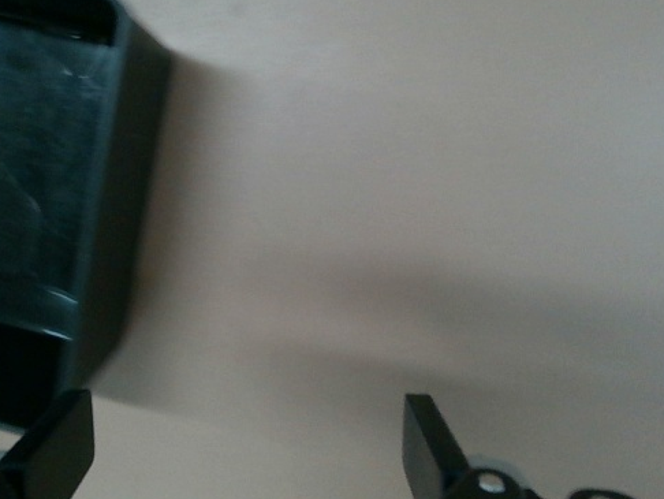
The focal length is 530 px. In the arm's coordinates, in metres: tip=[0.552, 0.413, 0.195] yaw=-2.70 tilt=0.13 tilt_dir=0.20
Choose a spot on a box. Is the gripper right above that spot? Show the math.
Box: pixel (7, 89)
Where the gripper would land: (308, 276)
Gap right in the picture ≈ -0.206 m
Gap up in the picture ≈ 0.132 m
Picture right, in the arm's axes = (cos(yaw), sin(yaw)) = (cos(-2.70), sin(-2.70)) = (-0.904, -0.427)
Picture up, in the arm's axes = (-sin(yaw), cos(yaw)) = (0.427, -0.904)
Move = gap right × picture right + gap up × picture up = -0.206 × (-0.904, -0.427) + 0.132 × (0.427, -0.904) = (0.243, -0.031) m
New position = tip + move = (0.552, 0.413) + (0.243, -0.031) = (0.795, 0.382) m
Distance to move = √(0.243² + (-0.031)²) = 0.245 m
Lined up (within 0.02 m)? 0.245 ≥ 0.02, so no
